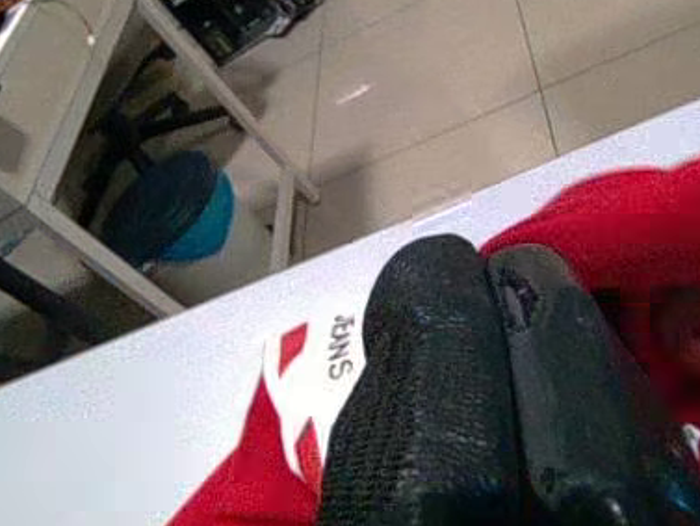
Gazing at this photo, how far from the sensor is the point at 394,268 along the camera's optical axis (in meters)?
0.09

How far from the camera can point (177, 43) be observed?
1393 mm

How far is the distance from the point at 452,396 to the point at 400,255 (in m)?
0.03

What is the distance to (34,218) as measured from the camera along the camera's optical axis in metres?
0.98

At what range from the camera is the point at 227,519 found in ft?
0.88

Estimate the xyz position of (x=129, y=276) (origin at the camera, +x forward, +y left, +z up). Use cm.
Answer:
(107.3, 30.3, -1.7)

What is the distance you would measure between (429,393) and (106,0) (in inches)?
51.26

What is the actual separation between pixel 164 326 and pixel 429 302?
0.39 m

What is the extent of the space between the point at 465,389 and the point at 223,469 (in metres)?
0.24

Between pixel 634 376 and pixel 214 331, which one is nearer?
pixel 634 376

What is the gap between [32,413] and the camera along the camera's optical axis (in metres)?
0.47

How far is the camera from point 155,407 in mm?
410

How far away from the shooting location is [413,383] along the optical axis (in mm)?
64

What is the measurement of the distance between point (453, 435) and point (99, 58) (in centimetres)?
121.6

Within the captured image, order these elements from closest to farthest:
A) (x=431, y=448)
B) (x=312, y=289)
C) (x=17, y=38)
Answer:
(x=431, y=448), (x=312, y=289), (x=17, y=38)

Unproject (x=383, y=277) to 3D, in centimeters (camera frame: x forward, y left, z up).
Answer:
(8.8, -0.4, -0.2)

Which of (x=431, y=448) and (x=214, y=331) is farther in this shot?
(x=214, y=331)

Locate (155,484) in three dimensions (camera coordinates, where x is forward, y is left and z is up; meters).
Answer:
(0.375, 0.092, -0.105)

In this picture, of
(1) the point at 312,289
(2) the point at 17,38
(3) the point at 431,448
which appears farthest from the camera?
(2) the point at 17,38

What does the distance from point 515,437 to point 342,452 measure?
0.01 metres

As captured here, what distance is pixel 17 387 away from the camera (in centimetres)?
50.2

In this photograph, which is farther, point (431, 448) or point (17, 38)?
point (17, 38)

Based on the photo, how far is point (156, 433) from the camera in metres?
0.40
